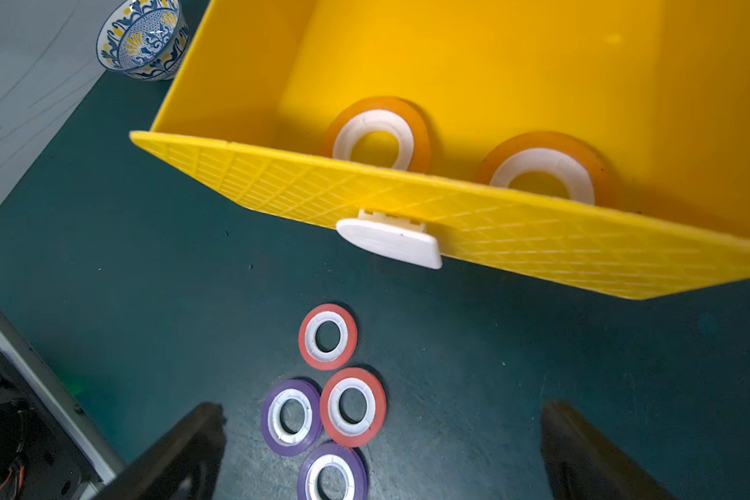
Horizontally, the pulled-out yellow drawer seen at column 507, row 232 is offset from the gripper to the right.
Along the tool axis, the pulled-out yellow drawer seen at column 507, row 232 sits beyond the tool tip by 5 centimetres.
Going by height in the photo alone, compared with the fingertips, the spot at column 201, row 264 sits higher.
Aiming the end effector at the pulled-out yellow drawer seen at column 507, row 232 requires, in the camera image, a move up.
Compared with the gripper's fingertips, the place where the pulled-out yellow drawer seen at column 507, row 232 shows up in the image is higher.
